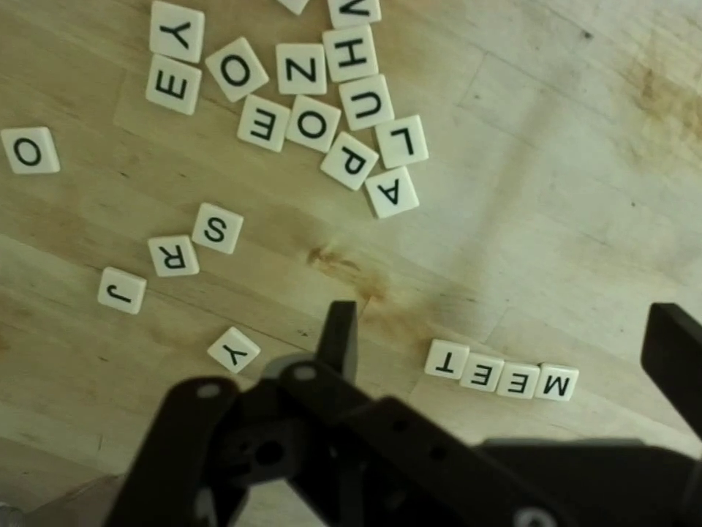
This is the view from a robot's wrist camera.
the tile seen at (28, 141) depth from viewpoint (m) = 0.219
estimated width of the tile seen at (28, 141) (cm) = 2.0
